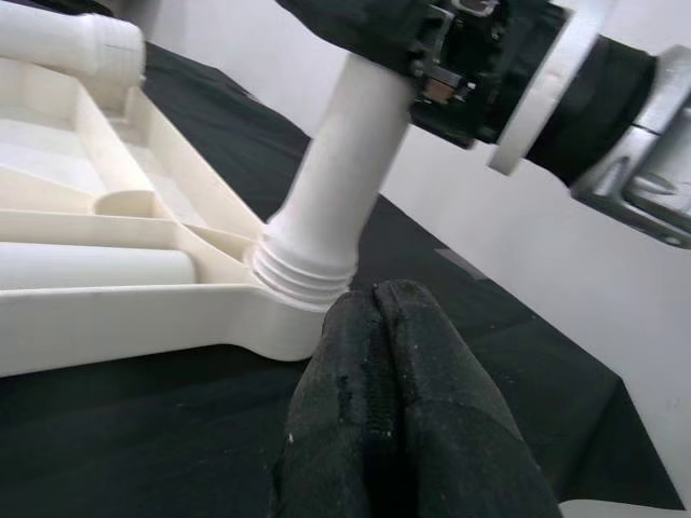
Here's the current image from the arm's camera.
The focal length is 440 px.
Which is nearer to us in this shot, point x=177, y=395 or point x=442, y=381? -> point x=442, y=381
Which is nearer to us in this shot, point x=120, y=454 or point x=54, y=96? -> point x=120, y=454
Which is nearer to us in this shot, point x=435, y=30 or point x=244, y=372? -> point x=435, y=30
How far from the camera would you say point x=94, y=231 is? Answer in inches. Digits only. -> 8.1
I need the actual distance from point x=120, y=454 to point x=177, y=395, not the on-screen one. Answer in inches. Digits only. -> 1.4
